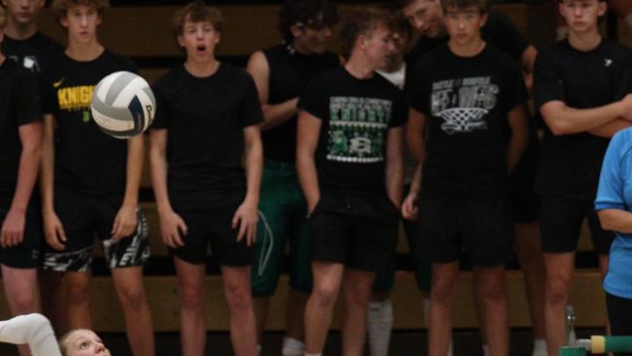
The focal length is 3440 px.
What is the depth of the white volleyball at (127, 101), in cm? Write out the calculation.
Endpoints: (122, 71), (122, 139)
True size ≈ 28.9 cm
Size in the image = 139 − 71 = 68 px
Depth = focal length × true size ÷ size in the image = 3440 × 28.9 ÷ 68 = 1462.0 cm
